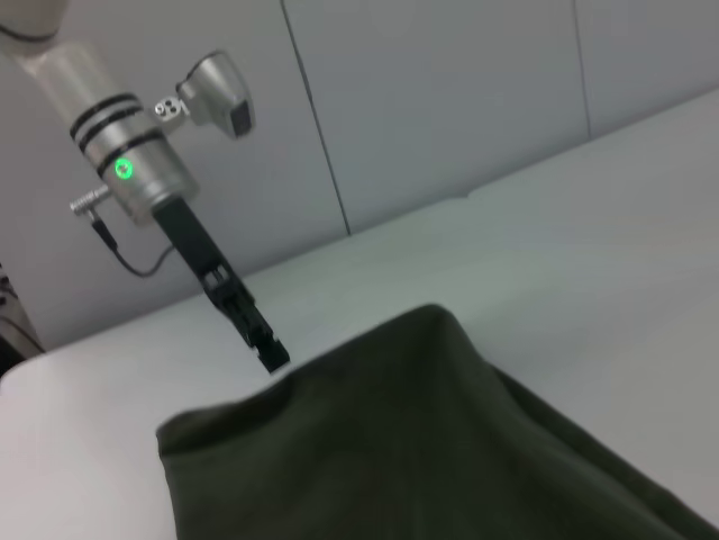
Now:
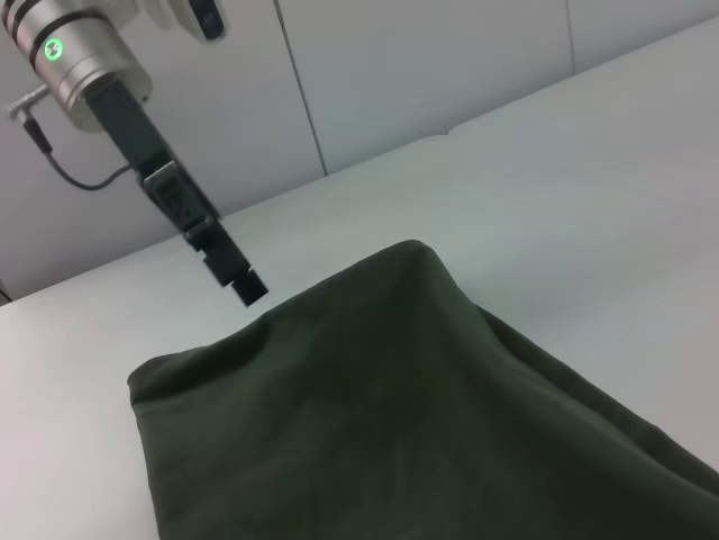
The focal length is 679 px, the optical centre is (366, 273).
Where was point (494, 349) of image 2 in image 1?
[511, 409]
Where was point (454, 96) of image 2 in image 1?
[473, 160]
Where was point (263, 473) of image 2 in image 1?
[286, 526]
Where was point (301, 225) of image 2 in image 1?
[324, 282]
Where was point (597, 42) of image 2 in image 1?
[611, 110]
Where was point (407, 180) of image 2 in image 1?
[427, 240]
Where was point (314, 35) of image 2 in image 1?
[340, 103]
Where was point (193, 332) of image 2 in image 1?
[219, 385]
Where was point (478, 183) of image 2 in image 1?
[495, 245]
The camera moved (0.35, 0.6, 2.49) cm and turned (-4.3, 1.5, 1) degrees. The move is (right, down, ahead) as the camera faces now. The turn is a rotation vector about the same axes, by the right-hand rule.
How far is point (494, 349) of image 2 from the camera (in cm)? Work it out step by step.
Match in image 1: (511, 409)
Lens distortion: small
Without the rotation = (511, 409) rotated by (4.3, -1.5, -1) degrees = (493, 354)
Disparity in y = 354 - 349 = 5 px, too small to triangulate
Depth: about 44.7 cm
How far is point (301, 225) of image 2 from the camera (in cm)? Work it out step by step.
Match in image 1: (324, 282)
Lens distortion: small
Without the rotation = (324, 282) rotated by (4.3, -1.5, -1) degrees = (306, 232)
Disparity in y = 232 - 225 = 7 px, too small to triangulate
Depth: about 74.7 cm
